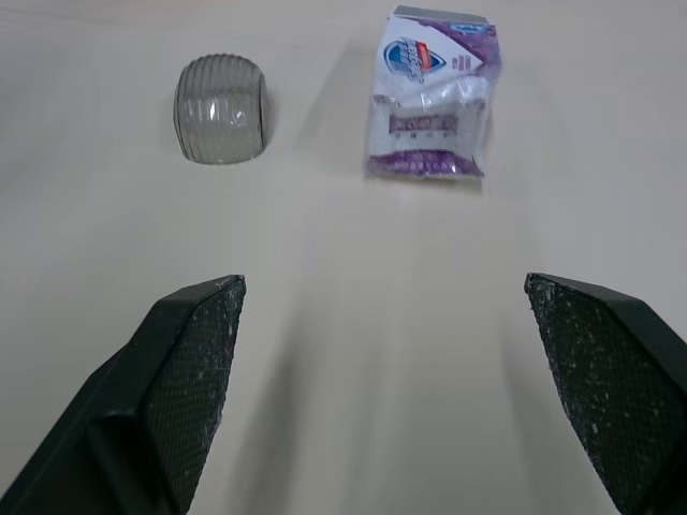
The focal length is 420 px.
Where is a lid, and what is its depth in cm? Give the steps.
Pixel: (222, 122)
Edges: (221, 54), (221, 164)
Apparent span = 164 - 54 = 110 px
Actual span ≈ 5.5 cm
Depth = focal length · actual span / apparent span = 420 · 5.5 / 110 = 21.0 cm
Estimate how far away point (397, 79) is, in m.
0.187
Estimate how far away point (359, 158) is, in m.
0.215
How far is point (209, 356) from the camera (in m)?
0.080
